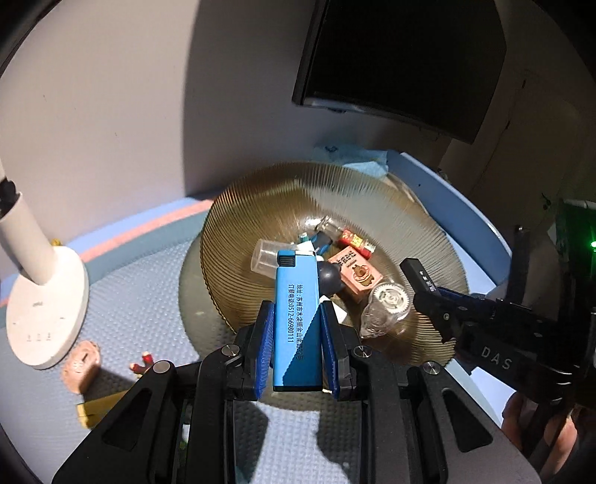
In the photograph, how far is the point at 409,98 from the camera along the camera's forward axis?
26.8 cm

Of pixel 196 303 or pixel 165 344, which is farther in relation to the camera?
pixel 196 303

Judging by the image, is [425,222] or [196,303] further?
[425,222]

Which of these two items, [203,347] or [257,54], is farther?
[257,54]

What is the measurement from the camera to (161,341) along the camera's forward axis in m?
0.165

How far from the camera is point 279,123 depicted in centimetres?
31.6

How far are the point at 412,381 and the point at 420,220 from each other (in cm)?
25.3

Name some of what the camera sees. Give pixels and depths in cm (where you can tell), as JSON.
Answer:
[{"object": "brown round toy", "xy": [80, 367]}, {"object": "pink box", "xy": [356, 274], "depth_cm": 23.9}, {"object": "dark monitor", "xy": [402, 63]}, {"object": "ribbed amber glass plate", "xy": [261, 209]}, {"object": "clear round cap", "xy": [387, 302]}, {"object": "blue lighter", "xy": [296, 298], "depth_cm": 11.8}]

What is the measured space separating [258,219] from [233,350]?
0.615 feet

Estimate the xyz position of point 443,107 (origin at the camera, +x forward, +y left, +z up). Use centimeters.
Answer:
(34.4, -32.2, 30.7)

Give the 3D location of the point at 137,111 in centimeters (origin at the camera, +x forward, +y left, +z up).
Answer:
(17.5, 17.7, 15.6)

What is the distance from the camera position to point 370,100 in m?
0.231

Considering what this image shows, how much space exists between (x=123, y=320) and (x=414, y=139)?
2.713ft

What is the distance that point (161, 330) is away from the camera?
0.172 m

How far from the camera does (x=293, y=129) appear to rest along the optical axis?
1.113ft

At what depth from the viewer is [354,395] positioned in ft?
0.214

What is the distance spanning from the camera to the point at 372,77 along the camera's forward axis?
20.5 cm

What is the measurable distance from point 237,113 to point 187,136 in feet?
0.243
